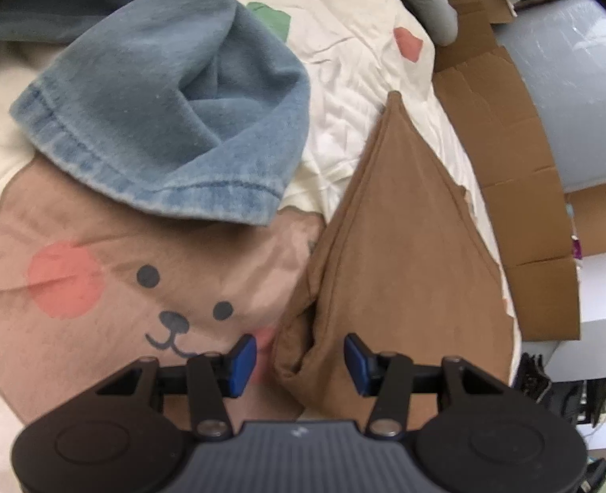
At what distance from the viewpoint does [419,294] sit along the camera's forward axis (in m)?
0.260

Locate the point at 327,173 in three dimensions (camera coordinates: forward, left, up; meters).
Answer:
(0.218, -0.018, 0.055)

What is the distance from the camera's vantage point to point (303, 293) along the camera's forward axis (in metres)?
0.175

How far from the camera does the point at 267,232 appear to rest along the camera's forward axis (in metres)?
0.171

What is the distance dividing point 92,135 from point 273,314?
134 mm

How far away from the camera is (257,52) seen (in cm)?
15.0

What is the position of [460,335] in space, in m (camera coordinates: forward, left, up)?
(0.308, -0.190, -0.104)

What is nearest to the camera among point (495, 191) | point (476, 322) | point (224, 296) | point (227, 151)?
point (227, 151)

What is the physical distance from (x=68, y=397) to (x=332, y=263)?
167 millimetres

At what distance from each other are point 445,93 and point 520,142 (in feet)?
0.675

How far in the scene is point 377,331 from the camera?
0.666ft

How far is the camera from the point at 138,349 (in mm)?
110

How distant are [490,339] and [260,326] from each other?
0.406 m

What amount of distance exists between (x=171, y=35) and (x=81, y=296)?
126 mm

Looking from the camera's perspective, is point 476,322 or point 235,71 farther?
point 476,322

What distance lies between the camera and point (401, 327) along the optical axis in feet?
0.746

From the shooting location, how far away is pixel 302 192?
196 millimetres

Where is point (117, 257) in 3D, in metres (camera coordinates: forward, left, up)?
(0.112, 0.082, -0.003)

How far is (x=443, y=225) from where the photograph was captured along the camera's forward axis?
0.325 meters

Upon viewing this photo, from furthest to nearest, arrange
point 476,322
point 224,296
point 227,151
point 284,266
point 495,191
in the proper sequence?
1. point 495,191
2. point 476,322
3. point 284,266
4. point 224,296
5. point 227,151

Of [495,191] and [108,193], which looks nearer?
[108,193]

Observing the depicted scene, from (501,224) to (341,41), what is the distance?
21.96 inches
